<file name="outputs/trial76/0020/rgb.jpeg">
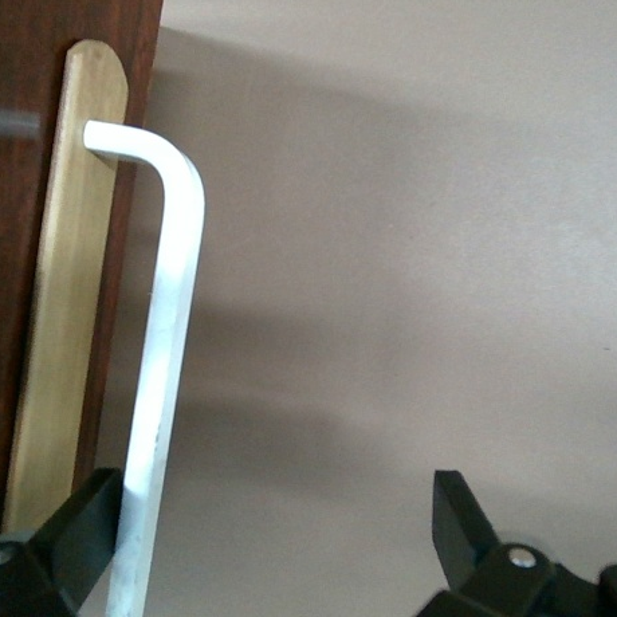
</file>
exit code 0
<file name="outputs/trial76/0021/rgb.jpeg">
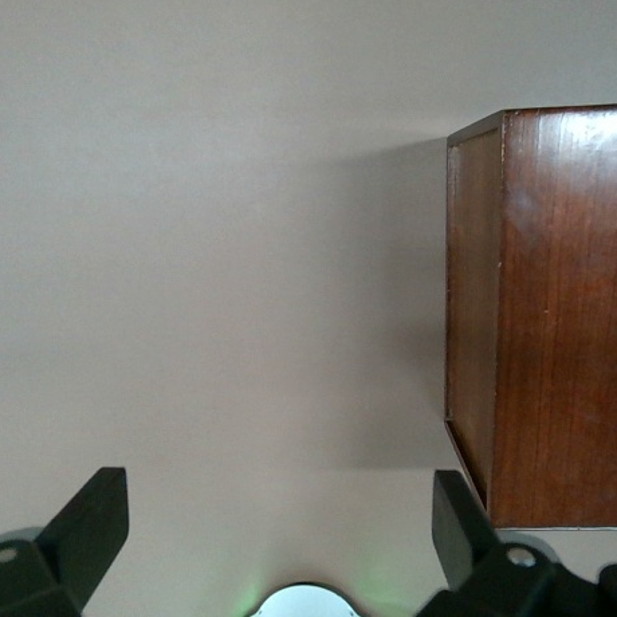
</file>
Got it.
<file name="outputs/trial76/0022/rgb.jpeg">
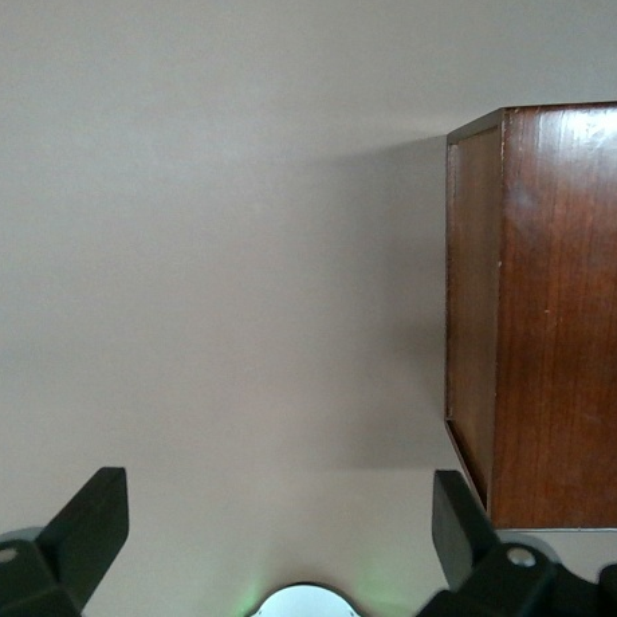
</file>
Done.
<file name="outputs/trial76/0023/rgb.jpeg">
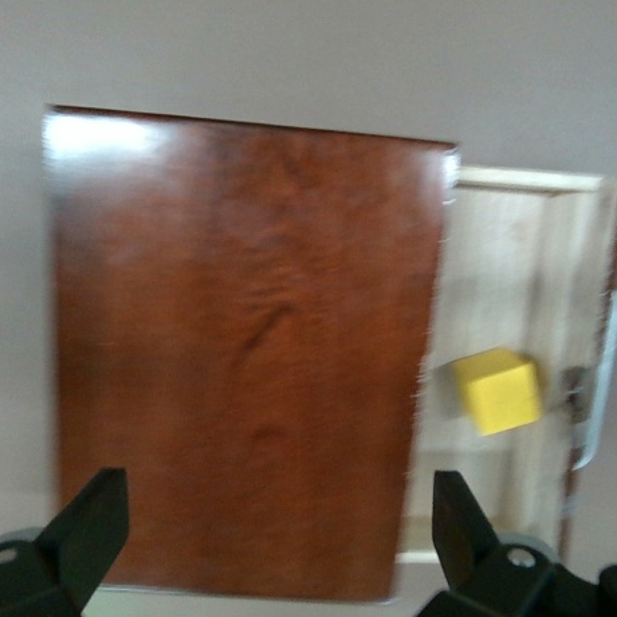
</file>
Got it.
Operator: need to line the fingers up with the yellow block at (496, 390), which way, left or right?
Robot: My answer: right.
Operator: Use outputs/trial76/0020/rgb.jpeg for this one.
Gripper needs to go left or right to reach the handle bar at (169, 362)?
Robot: I'd say left.
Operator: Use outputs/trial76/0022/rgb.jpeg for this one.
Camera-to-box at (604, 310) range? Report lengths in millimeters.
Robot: Its depth is about 396 millimeters.
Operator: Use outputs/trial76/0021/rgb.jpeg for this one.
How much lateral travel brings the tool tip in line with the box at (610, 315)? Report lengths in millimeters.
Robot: Should be 241 millimeters to the right.
